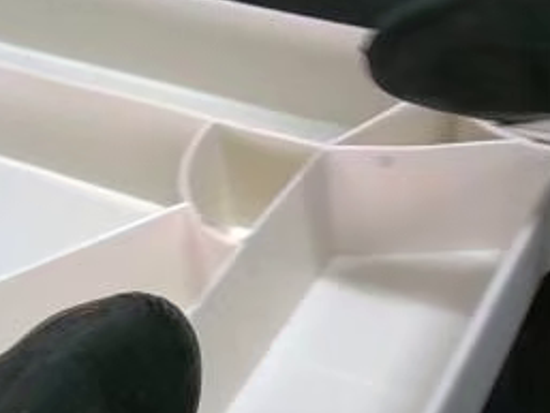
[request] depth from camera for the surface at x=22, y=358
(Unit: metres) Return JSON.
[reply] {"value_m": 0.079}
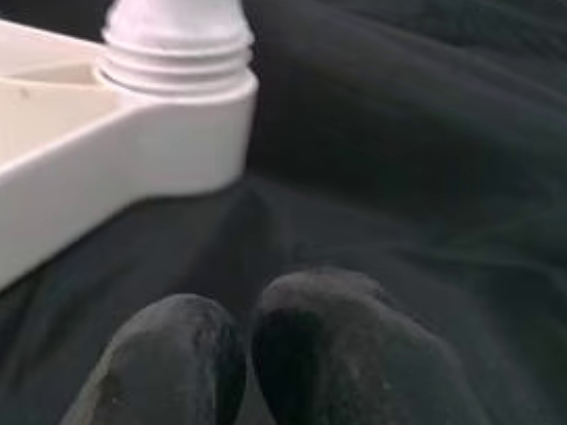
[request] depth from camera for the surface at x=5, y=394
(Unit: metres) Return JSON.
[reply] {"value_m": 0.161}
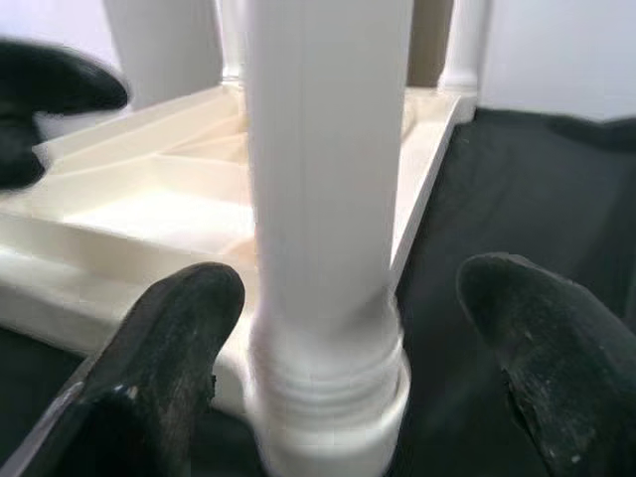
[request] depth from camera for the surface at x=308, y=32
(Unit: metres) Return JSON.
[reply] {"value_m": 0.068}
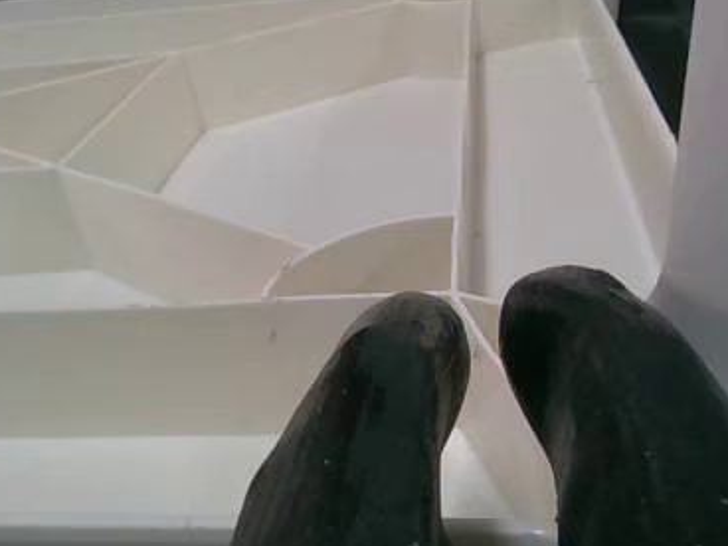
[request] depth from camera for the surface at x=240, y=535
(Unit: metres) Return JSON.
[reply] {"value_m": 0.069}
